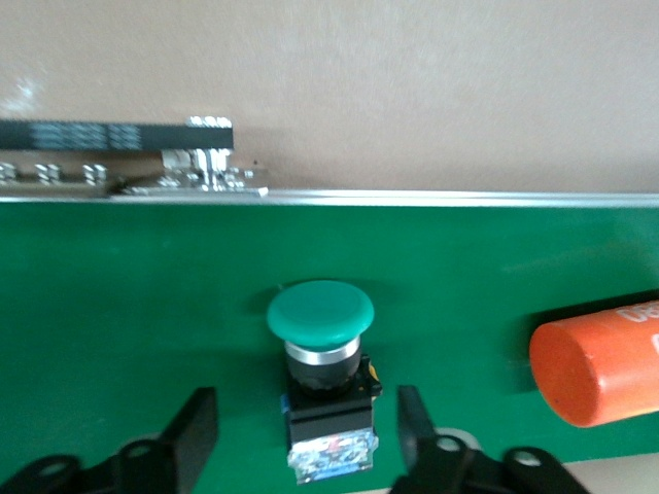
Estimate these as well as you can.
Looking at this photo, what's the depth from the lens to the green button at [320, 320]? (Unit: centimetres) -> 14.7
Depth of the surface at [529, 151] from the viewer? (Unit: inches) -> 9.3
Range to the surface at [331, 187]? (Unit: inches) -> 8.7
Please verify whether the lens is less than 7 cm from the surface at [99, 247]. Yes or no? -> no
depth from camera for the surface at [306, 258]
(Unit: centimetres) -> 15.7
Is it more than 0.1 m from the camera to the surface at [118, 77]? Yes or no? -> yes
